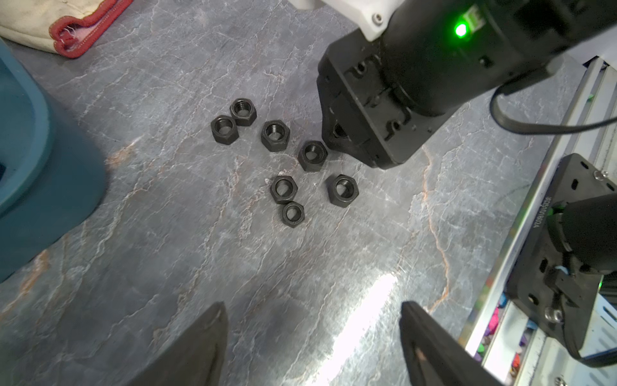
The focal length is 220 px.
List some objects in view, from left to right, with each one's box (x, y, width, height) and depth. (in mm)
black hex nut: [211, 115, 28, 30]; 198 mm
black hex nut: [230, 98, 27, 28]; 206 mm
black hex nut: [270, 176, 28, 28]; 189 mm
black hex nut: [282, 201, 23, 27]; 184 mm
black hex nut: [327, 174, 32, 33]; 188 mm

